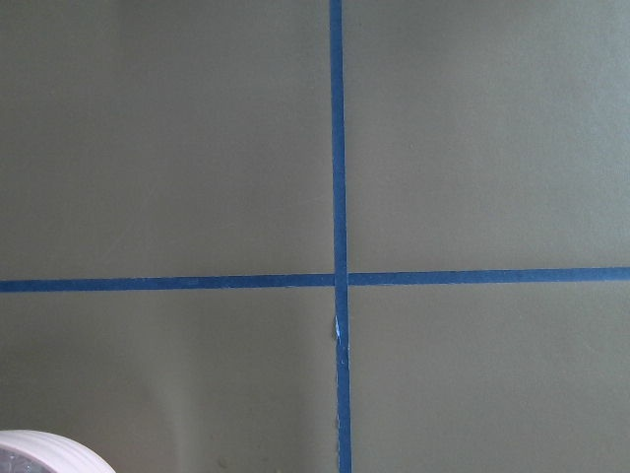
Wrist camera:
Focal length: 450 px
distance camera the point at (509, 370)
It's roughly 350 millimeters from the lens.
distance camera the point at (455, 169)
It's roughly 365 millimeters from the lens.
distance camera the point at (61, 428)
It's roughly 369 millimeters from the lens.
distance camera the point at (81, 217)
It's roughly 382 millimeters from the lens.
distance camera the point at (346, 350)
It's roughly 359 millimeters from the lens.
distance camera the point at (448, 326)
It's roughly 356 millimeters from the lens.
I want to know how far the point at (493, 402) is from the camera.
349 millimeters, roughly.
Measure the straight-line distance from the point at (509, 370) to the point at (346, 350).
Straight line: 125 millimeters.
